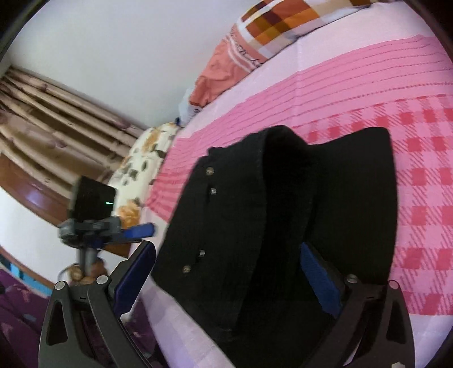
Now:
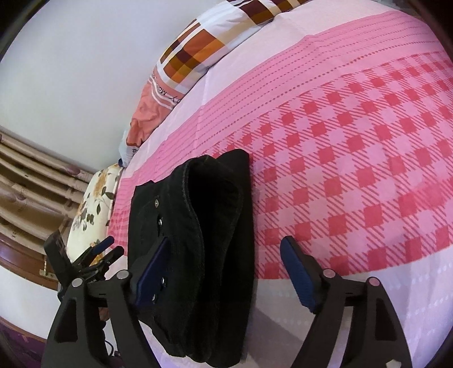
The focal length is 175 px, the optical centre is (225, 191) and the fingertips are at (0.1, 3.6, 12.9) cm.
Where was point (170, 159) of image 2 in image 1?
[252, 123]
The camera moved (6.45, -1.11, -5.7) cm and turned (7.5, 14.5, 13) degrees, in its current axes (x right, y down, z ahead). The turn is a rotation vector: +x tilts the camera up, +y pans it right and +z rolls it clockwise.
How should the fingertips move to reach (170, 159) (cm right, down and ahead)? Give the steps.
Same point in image 1: (252, 123)
Lens distortion: too large to triangulate
Depth by eye ≈ 33.5 cm
Right of the camera ≈ -11.1 cm
Down from the camera ≈ -6.3 cm
From the fingertips = (right, down, depth) - fingertips = (-11.1, -6.3, 33.5) - (0.1, 3.6, 12.9) = (-11.2, -9.9, 20.6) cm
Would the fingertips close on that exact spot? no
